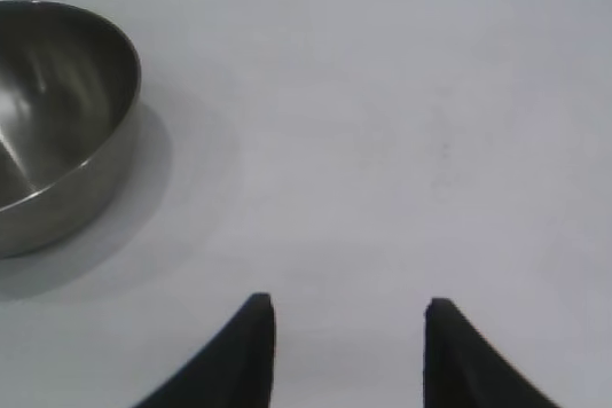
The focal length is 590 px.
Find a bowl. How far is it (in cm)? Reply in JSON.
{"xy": [53, 140], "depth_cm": 28.5}
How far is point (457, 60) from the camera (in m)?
0.339
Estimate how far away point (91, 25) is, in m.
0.264
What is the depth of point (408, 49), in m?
0.346
